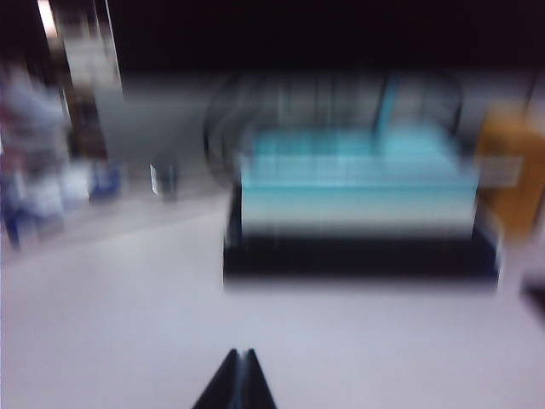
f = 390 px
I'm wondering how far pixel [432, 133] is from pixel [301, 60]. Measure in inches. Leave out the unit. 9.5
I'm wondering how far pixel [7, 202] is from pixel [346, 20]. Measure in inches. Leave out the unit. 20.5
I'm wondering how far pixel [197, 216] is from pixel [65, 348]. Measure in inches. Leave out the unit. 10.1
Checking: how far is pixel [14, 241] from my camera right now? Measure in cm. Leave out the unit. 48.9
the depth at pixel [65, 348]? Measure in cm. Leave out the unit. 34.8
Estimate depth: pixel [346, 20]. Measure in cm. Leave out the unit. 41.0
